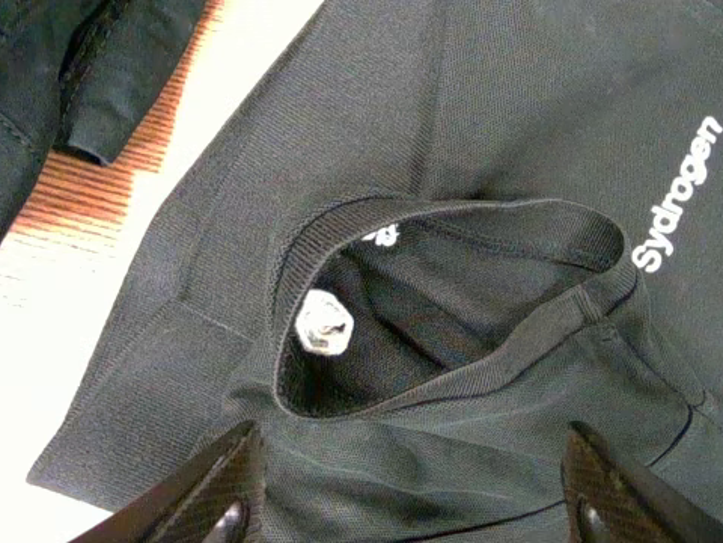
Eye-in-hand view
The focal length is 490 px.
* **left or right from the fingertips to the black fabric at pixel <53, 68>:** Left
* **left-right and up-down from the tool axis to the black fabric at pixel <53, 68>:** Left: 3.8 inches / up: 2.5 inches
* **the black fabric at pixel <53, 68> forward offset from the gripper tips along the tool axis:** 2.7 inches
